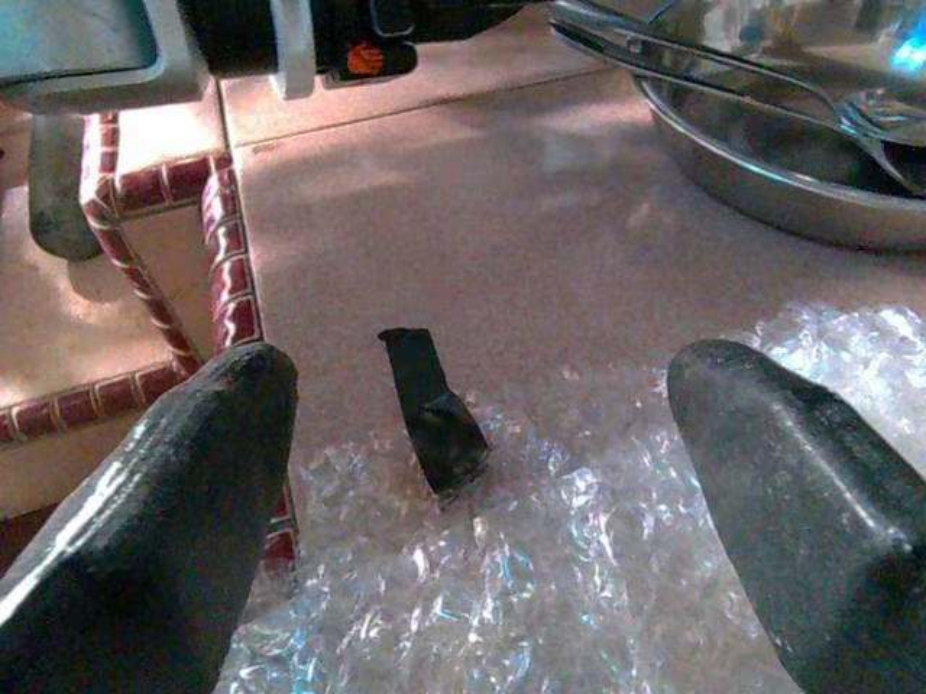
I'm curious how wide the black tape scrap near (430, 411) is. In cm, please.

1.6 cm

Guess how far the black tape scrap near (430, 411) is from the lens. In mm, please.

152 mm

